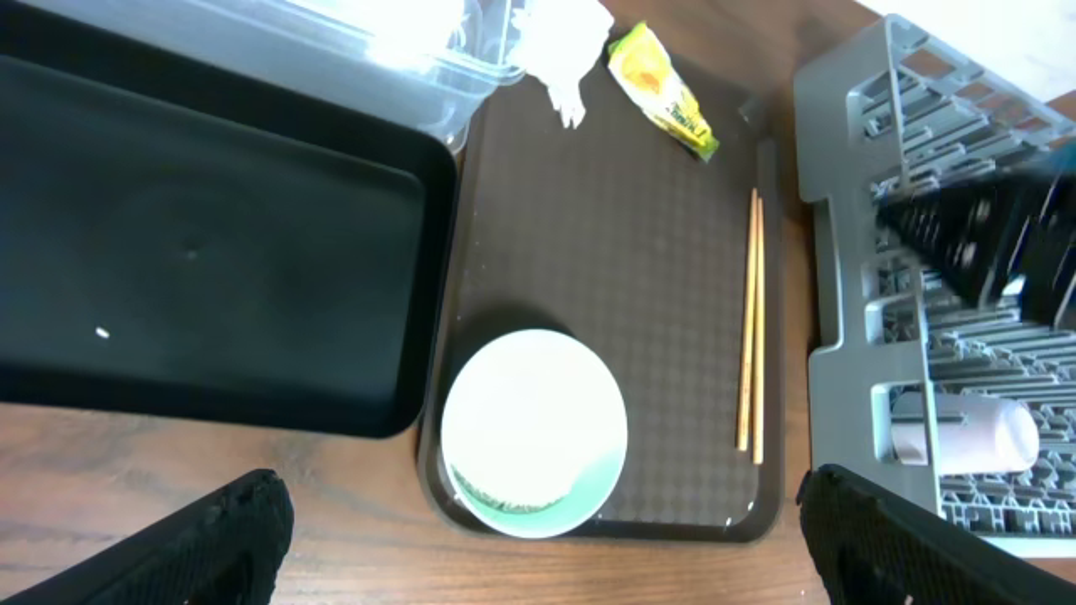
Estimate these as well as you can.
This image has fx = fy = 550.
Is it true that the pink cup is anywhere but the left half of the image?
yes
If the left and right halves of the photo were swapped, would the pink cup end up in the right half?
no
